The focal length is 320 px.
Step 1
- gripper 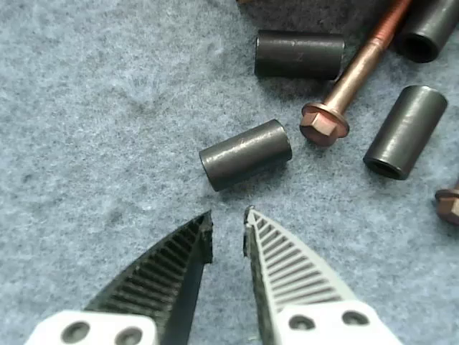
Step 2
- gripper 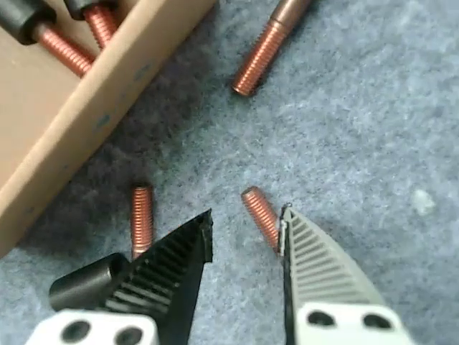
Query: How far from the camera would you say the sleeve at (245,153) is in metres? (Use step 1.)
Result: Approx. 0.125m
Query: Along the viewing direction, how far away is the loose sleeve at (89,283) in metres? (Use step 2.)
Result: Approx. 0.145m
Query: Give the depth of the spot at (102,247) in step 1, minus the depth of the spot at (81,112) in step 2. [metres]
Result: 0.049m
